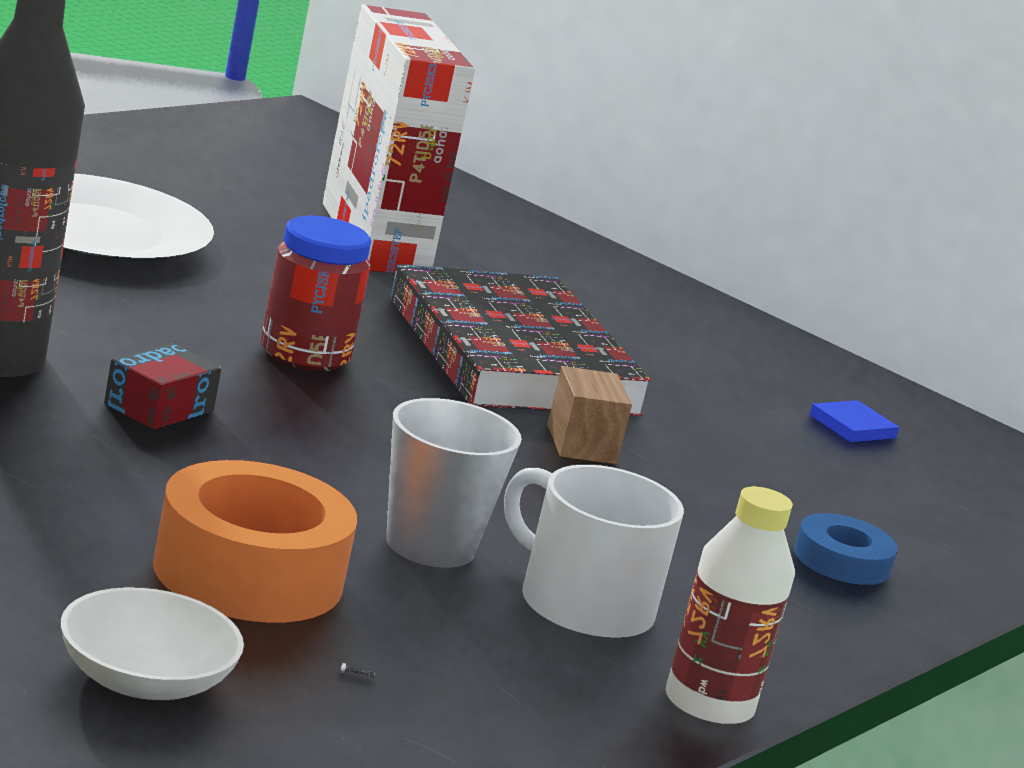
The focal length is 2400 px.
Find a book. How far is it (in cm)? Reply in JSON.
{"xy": [508, 334], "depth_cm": 182.4}
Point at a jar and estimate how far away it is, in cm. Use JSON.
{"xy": [316, 293], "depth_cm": 172.2}
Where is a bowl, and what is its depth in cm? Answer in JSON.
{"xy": [150, 642], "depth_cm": 132.6}
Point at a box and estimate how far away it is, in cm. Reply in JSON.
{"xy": [162, 385], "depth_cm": 158.6}
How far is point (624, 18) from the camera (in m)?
2.15
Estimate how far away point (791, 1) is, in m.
2.03
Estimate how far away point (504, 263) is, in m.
2.07
